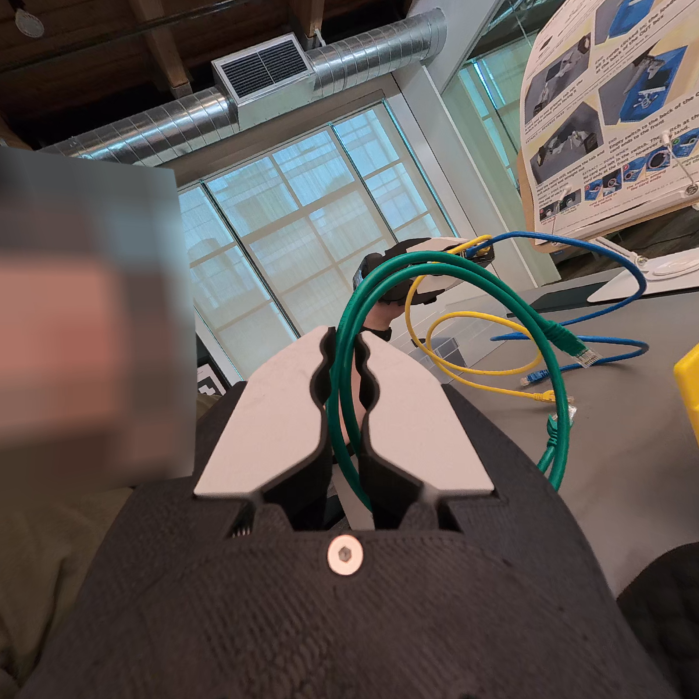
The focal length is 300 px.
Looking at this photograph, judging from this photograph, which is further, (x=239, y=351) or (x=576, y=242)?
(x=239, y=351)

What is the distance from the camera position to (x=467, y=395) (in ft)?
1.707

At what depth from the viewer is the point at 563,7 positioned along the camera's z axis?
0.535 metres

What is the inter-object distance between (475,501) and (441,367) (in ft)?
1.343

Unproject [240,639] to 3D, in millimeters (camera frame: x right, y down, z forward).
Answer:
(-15, 40, 42)

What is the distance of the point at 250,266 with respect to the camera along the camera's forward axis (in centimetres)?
304.6

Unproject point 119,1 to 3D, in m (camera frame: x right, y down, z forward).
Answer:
(-1.515, -2.291, 1.935)

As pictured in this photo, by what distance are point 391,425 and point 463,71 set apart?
204.05 inches

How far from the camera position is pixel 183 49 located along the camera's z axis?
2.386 meters

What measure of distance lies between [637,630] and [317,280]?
126.78 inches

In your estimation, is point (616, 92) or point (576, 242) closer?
point (576, 242)

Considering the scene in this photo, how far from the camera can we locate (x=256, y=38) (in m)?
2.631

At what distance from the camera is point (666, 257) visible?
0.558 metres

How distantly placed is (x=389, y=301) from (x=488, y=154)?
3.808 meters

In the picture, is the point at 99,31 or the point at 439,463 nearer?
the point at 439,463

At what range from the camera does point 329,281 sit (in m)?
3.234

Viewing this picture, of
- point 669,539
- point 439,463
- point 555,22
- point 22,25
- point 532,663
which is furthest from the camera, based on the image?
point 22,25

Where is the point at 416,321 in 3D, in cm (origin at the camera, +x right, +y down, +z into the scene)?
(73.7, -31.9, 327.8)

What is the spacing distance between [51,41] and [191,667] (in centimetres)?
338.5

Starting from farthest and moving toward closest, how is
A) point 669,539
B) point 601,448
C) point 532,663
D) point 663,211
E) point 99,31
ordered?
1. point 99,31
2. point 663,211
3. point 601,448
4. point 669,539
5. point 532,663

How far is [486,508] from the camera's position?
0.061m

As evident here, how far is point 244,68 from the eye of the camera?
2.145 m

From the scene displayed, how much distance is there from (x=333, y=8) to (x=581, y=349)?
412.5 centimetres
